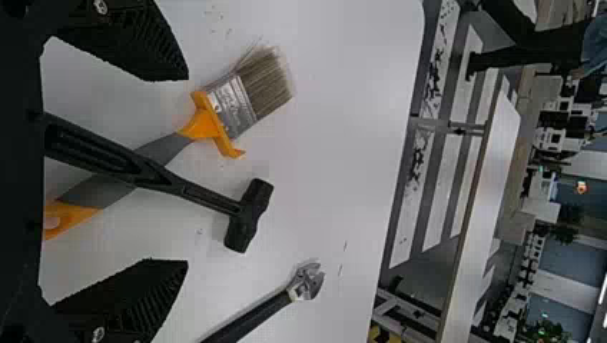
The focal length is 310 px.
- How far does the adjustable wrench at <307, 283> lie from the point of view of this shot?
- 39.1 cm
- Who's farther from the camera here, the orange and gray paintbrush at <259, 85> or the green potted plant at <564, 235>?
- The green potted plant
